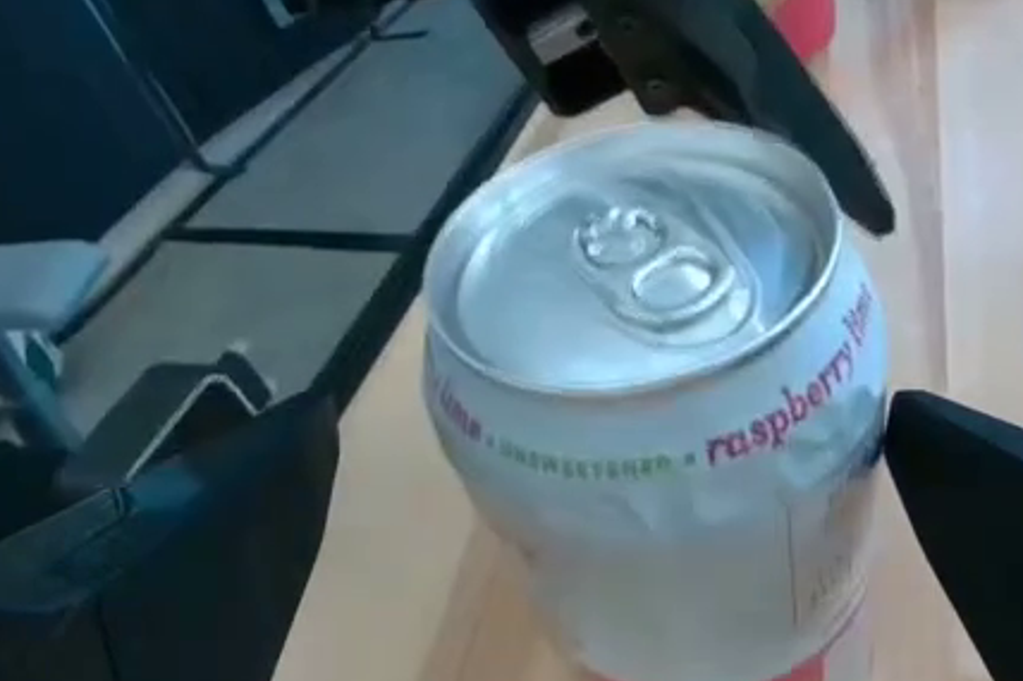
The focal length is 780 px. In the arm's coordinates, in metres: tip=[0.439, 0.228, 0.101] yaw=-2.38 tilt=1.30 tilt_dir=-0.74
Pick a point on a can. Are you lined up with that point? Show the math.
Can: pixel (646, 405)
Going straight down, the gripper lands at: (632, 437)
Gap right in the image: about 0.005 m
Gap up in the image: about -0.012 m (as if seen from straight overhead; perspective puts the point's pixel above the landing spot)
Image right, in the arm's axes = (cos(yaw), sin(yaw)) = (cos(-2.38), sin(-2.38)) = (-0.724, -0.690)
Image up, in the arm's axes = (-sin(yaw), cos(yaw)) = (0.690, -0.724)
Move = gap right * image right + gap up * image up = 0.005 * (-0.724, -0.690) + (-0.012) * (0.690, -0.724) = (-0.012, 0.005) m
Goal = tip + move = (0.439, 0.228) + (-0.012, 0.005) = (0.427, 0.233) m
Distance to move = sqrt((-0.012)^2 + 0.005^2) = 0.013 m
Lined up (within 0.02 m)? 0.013 < 0.02, so yes
